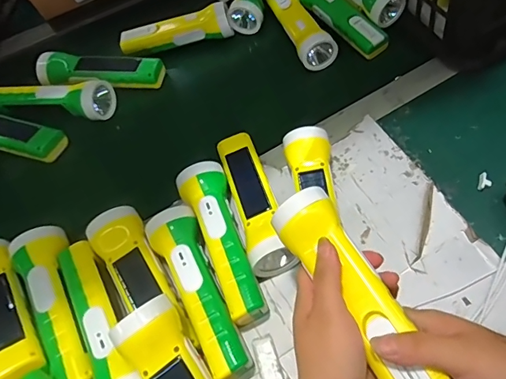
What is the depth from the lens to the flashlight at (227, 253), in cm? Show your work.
Edge pixels: (194, 164), (256, 320)
True span across the line of sight ≈ 17.5 cm
Apparent span = sqrt((256 - 194)^2 + (320 - 164)^2) = 168 px
Focal length ≈ 420 px
Distance = focal length * true span / apparent span = 420 * 17.5 / 168 = 43.8 cm
